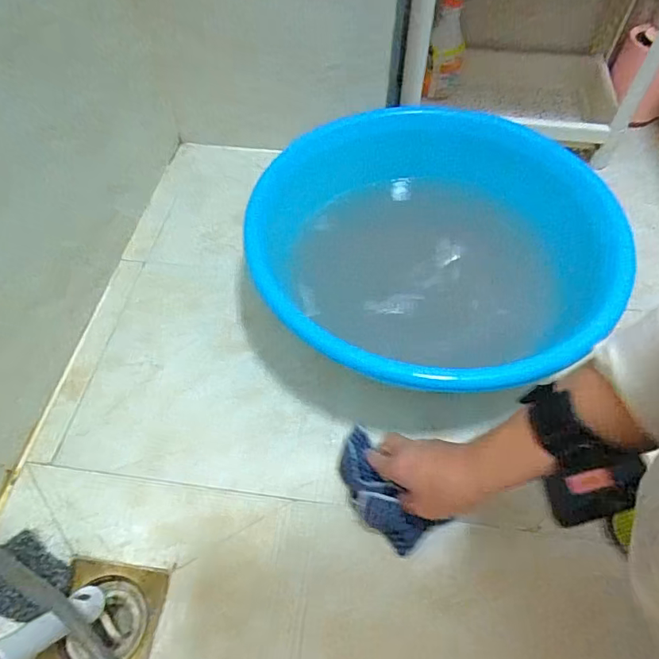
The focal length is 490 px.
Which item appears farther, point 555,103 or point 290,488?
point 555,103

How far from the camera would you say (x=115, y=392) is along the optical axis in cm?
59.1

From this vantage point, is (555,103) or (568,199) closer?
(568,199)

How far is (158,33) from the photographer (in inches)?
26.01

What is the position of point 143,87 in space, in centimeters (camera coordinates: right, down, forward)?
(-28.5, -37.0, 74.9)

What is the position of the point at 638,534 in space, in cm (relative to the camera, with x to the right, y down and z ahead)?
(13.5, 8.9, 21.3)

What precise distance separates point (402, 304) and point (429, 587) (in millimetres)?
305

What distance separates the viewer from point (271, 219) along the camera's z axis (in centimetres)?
57.8

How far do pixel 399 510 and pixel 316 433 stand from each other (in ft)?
0.421

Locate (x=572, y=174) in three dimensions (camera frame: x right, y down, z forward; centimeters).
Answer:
(28.2, -18.0, 56.6)

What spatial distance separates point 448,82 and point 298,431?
69.1 centimetres

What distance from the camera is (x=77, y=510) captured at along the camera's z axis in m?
0.508

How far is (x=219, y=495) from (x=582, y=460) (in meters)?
0.352

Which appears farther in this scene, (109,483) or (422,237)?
(422,237)

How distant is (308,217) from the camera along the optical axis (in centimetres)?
63.6

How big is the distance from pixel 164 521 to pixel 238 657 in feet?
0.483

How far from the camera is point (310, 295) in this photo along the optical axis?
1.903 ft

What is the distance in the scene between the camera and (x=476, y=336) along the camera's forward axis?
1.830ft

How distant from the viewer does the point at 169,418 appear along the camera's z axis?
0.574m

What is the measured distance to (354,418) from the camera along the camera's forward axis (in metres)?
0.562

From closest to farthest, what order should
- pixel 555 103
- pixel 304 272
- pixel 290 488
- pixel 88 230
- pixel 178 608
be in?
pixel 178 608 < pixel 290 488 < pixel 304 272 < pixel 88 230 < pixel 555 103

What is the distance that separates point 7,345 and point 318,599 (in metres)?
0.431

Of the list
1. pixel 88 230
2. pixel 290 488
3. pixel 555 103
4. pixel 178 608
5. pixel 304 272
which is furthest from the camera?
pixel 555 103
